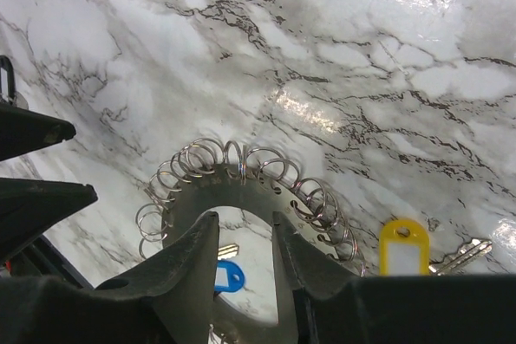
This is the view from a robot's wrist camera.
Gripper fixed: must the yellow tag at [403, 238] move left to align with it?
=> yes
in this photo, which way does the blue tag at [235, 275] have to slide to end up at the yellow tag at [403, 238]: right or left?
=> right
If the gripper moves 3.1 centimetres straight forward, do its fingertips overshoot the position level with the blue tag at [235, 275]?
=> yes
